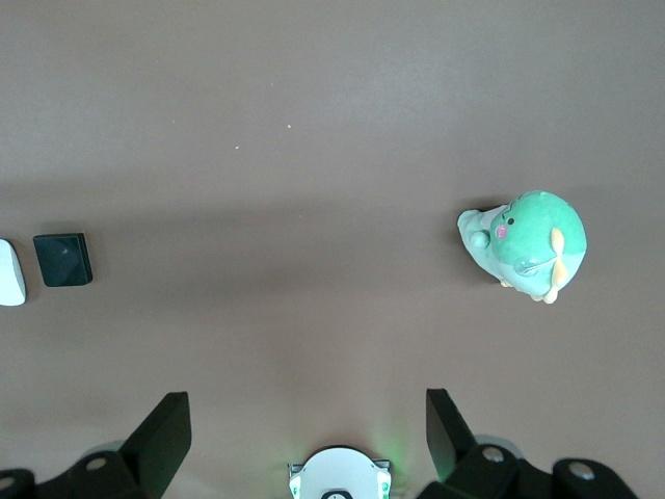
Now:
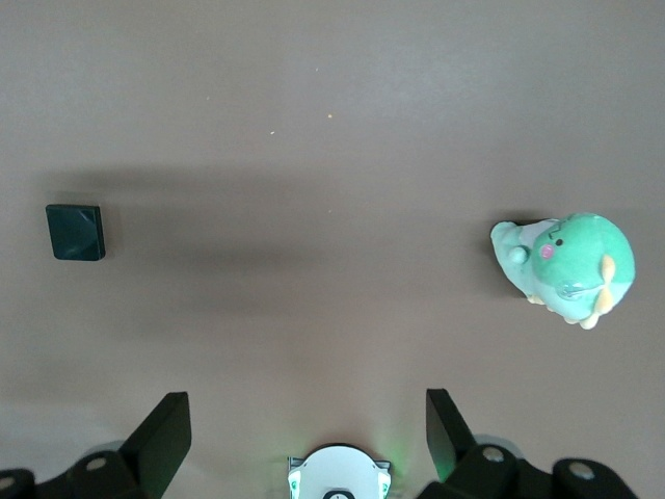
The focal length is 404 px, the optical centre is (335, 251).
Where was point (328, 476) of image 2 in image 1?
[327, 479]
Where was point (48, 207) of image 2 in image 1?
[35, 238]
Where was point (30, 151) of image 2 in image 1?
[15, 187]
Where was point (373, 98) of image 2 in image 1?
[328, 105]
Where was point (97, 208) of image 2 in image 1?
[81, 235]
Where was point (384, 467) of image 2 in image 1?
[384, 466]
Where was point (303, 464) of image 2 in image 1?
[303, 469]
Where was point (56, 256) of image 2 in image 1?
[47, 284]
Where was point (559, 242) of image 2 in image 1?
[511, 221]
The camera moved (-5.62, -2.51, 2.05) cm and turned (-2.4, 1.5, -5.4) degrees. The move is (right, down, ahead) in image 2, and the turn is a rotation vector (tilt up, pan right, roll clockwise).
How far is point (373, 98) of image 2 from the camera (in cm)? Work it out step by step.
Same point in image 1: (328, 105)
Lens distortion: small
Corrected for the turn = (328, 105) rotated by (2.4, -1.5, 5.4) degrees = (332, 85)
Disparity in x = 332 - 373 = -41 px
Pixels from centre = 332 - 335 = -3 px
Depth = (focal length · move right - pixels from centre · move ahead) / disparity = (404 · (-5.62) - (-3) · 2.05) / (-41) = (-2270.48 - (-6.15)) / (-41) = -2264.33 / (-41) = 55.2 cm
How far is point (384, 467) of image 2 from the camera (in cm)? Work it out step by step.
Same point in image 1: (384, 466)
Lens distortion: small
Corrected for the turn = (384, 466) rotated by (2.4, -1.5, 5.4) degrees = (353, 447)
Disparity in x = 353 - 384 = -31 px
Pixels from centre = 353 - 335 = 18 px
Depth = (focal length · move right - pixels from centre · move ahead) / disparity = (404 · (-5.62) - 18 · 2.05) / (-31) = (-2270.48 - 36.9) / (-31) = -2307.38 / (-31) = 74.4 cm
